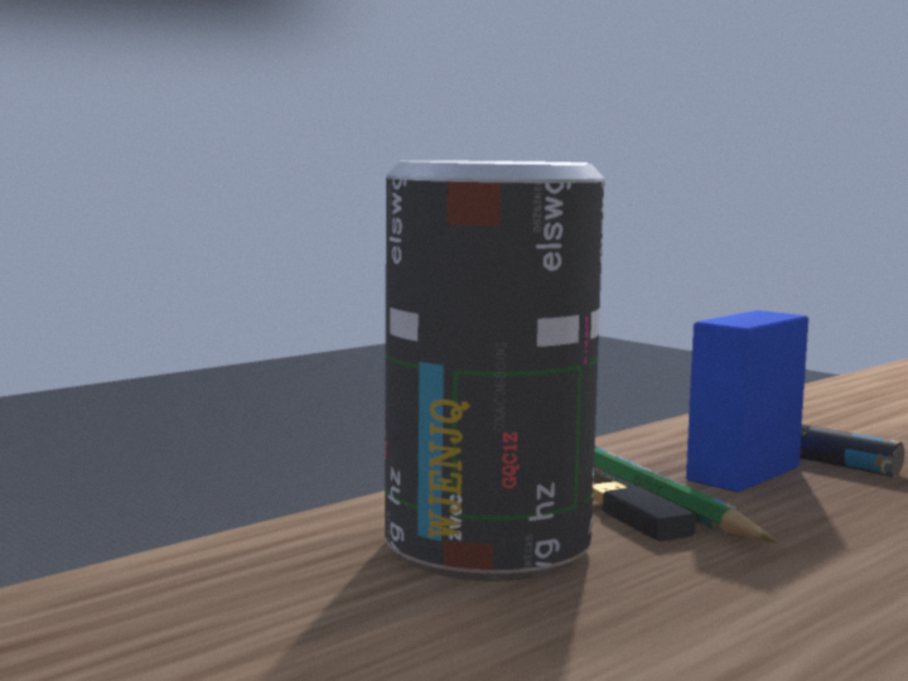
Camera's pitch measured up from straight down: 80°
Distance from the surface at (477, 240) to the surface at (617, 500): 12.3 cm
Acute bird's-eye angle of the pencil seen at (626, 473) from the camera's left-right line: 64°
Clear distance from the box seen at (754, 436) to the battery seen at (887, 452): 0.8 cm
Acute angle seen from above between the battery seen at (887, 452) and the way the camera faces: 48°
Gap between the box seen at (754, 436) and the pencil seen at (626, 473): 2.0 cm
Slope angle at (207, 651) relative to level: 0°
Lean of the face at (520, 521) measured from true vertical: 0°
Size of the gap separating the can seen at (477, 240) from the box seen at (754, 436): 7.8 cm
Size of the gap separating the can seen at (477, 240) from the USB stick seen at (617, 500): 2.0 cm
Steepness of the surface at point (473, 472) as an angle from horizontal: 90°
